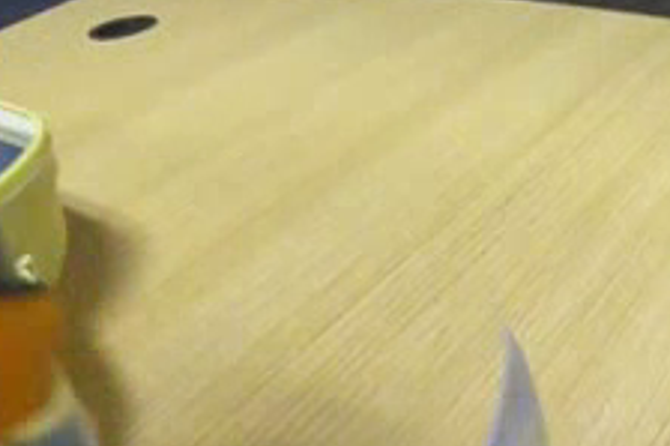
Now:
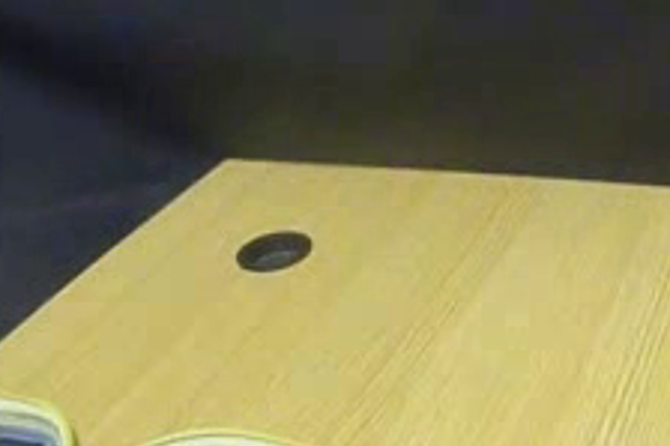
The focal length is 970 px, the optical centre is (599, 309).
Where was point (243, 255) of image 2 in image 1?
[96, 32]
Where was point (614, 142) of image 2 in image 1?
out of view
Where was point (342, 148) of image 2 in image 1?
out of view
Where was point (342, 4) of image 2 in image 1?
out of view
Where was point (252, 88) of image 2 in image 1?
out of view
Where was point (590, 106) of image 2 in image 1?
out of view
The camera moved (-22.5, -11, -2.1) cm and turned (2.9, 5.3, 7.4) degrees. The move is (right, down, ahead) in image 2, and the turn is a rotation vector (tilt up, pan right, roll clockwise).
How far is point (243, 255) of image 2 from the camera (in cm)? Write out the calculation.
Match in image 1: (96, 32)
Lens distortion: too large to triangulate
Depth by eye ≈ 63.5 cm
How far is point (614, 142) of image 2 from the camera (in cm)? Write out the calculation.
Match in image 1: out of view, so can't triangulate
Depth by eye ≈ 64.4 cm
